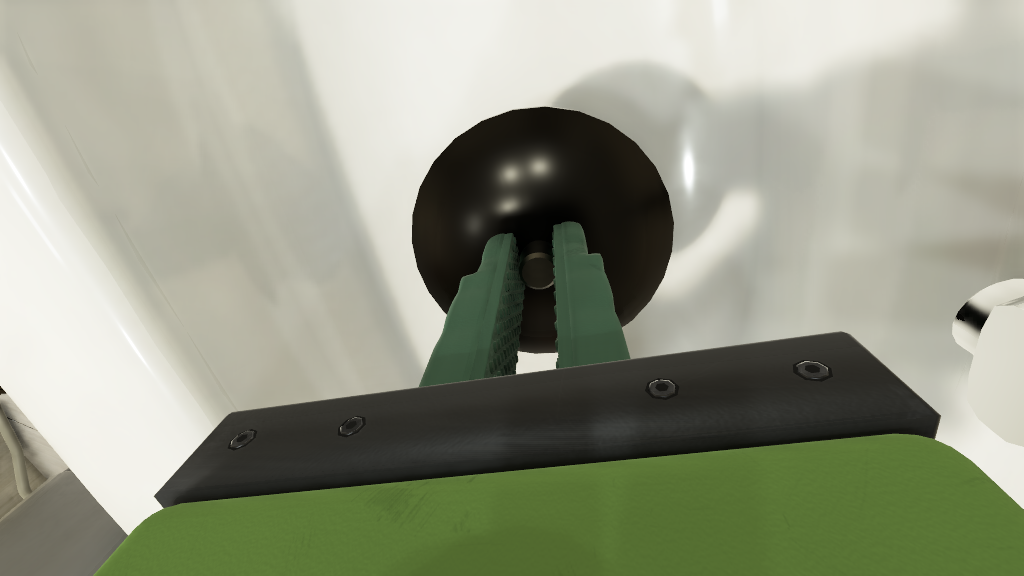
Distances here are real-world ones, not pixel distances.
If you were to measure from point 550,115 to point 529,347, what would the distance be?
0.107 m

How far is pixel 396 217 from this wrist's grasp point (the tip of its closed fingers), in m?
0.127

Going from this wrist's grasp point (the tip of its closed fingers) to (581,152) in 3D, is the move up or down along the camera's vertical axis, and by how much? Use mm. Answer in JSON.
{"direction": "up", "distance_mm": 39}

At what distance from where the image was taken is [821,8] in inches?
7.48

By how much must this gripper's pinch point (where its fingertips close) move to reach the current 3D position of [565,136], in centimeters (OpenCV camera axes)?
(1.0, -4.5, -1.3)

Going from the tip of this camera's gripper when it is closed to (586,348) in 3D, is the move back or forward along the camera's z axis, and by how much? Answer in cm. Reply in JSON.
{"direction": "back", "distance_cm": 8.8}

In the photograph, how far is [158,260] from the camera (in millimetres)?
193

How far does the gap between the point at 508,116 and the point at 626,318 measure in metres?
0.104

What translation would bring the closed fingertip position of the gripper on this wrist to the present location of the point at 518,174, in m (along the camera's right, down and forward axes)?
(-0.008, -0.031, -0.009)

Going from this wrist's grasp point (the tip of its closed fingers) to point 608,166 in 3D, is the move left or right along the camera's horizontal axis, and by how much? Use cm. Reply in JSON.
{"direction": "right", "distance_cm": 2.7}

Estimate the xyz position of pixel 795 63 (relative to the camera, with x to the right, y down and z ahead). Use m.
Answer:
(0.132, -0.104, 0.207)

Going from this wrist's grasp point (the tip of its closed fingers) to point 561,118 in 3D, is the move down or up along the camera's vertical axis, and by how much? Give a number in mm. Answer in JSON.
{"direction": "up", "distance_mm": 52}

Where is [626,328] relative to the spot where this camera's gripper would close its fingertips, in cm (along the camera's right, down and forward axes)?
(6.8, 4.2, 12.3)

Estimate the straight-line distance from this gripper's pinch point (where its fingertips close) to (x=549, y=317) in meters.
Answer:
0.033

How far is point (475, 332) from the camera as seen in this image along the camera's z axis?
11.4cm

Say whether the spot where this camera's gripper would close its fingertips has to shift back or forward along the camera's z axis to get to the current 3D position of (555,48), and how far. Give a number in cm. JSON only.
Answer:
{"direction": "forward", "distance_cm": 5.0}

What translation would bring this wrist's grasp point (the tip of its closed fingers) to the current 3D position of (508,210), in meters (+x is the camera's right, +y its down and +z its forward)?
(-0.012, -0.018, -0.004)

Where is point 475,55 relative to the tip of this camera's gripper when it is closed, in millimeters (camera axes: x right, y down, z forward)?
(-31, -111, 54)

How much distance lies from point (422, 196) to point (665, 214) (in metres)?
0.103

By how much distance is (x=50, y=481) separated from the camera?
56.42 inches
